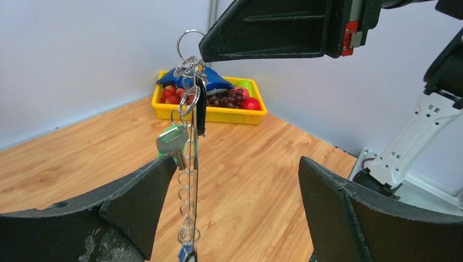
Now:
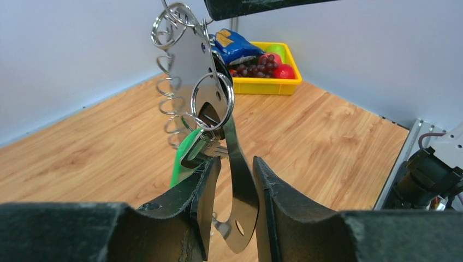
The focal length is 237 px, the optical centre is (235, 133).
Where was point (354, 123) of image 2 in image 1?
[312, 150]
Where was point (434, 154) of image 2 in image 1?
[370, 173]
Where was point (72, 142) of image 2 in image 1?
[42, 161]
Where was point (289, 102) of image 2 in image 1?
[255, 131]
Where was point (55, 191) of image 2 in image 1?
[21, 209]
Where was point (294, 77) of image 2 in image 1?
[260, 109]
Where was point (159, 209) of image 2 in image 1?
on the gripper
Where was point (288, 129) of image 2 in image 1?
[254, 154]
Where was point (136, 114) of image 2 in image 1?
[111, 136]
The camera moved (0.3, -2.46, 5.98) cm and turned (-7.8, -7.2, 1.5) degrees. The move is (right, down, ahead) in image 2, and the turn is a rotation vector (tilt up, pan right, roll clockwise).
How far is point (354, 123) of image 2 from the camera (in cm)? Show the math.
Match in image 1: (312, 150)
Lens distortion: small
Corrected for the turn = (312, 150) rotated by (7.8, 7.2, -1.5) degrees = (347, 115)
Shift in y = 115 - 123 = -8 px, too small to triangulate
Depth ≈ 67.5 cm
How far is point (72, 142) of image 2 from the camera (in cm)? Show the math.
Match in image 1: (42, 161)
Lens distortion: small
Corrected for the turn = (42, 161) rotated by (7.8, 7.2, -1.5) degrees = (89, 132)
Shift in x = 89 - 72 = 17 px
Pixels from centre = 89 - 235 = -146 px
Depth = (focal length * move right - pixels from centre * move ahead) / shift = (237 * 0.3 - (-146) * 5.98) / 17 = (71.1 - (-873.08)) / 17 = 944.18 / 17 = 55.5 cm
